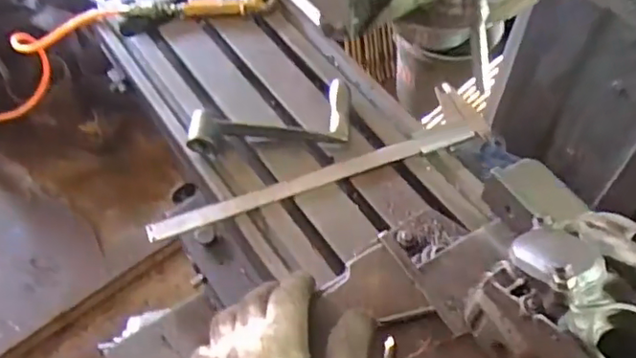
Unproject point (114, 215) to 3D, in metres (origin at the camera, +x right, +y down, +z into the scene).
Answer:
(-0.538, 0.097, 1.541)

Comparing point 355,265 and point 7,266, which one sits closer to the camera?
point 355,265

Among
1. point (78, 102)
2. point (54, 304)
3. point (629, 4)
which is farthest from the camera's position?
point (78, 102)

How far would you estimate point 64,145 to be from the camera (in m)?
1.634

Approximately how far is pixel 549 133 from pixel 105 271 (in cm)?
115.5

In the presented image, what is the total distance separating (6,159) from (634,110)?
1551mm

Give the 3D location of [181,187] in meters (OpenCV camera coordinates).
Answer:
(-0.186, 0.011, 0.794)

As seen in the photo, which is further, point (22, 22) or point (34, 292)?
point (22, 22)

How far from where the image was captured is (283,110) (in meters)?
0.694

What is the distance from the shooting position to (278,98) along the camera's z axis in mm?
702

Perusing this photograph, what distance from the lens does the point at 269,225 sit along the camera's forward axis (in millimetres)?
604

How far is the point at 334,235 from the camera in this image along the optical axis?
1.986 ft

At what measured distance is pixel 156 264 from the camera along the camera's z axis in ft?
4.930

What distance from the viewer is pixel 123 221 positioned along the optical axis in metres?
1.527

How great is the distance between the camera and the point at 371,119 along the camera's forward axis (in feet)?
2.247

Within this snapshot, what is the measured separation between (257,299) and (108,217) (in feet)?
4.127

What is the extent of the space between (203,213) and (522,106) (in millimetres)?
420

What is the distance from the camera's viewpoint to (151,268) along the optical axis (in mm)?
1495

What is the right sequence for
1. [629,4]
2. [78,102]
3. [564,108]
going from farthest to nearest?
[78,102] > [564,108] > [629,4]

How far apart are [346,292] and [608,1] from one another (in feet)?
1.347

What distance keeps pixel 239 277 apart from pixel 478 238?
295 millimetres

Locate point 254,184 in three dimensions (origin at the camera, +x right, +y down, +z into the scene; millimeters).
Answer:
(-69, 6, 634)

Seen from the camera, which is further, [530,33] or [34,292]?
[34,292]
